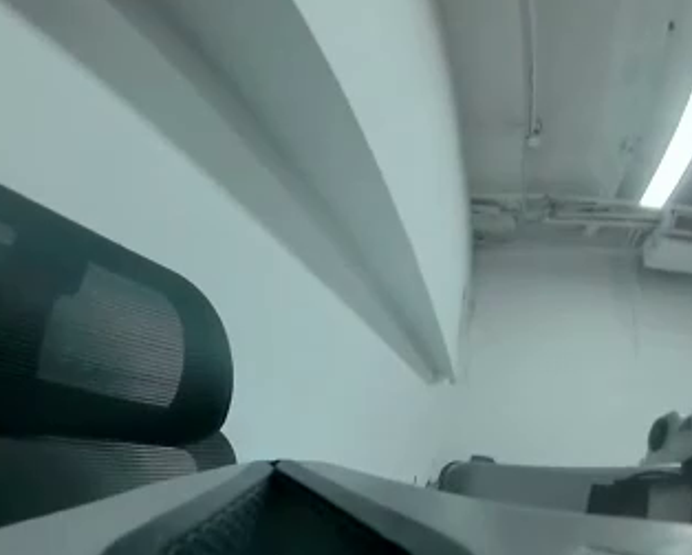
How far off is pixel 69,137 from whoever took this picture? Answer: Its depth is about 253 mm.
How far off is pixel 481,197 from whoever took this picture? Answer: Its depth is about 3215 mm.
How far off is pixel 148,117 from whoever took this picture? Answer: Its depth is about 345 mm.
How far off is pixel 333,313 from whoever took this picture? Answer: Its depth is about 880 mm.
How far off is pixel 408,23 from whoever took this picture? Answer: Its depth is about 894 mm.
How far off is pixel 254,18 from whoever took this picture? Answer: Its depth is about 365 mm.
